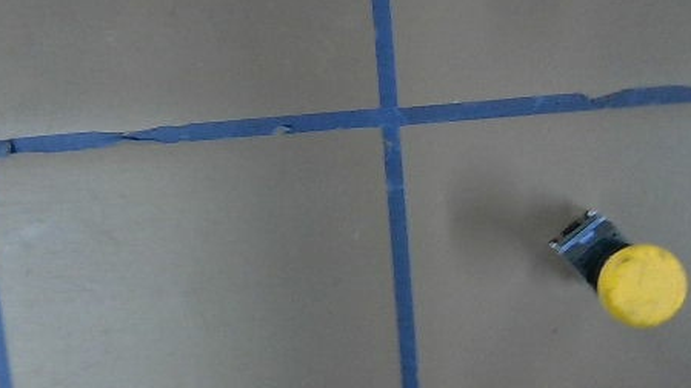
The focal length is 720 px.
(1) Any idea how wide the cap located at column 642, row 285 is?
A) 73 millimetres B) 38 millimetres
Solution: B
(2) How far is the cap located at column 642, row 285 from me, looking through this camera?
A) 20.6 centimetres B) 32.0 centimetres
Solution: B
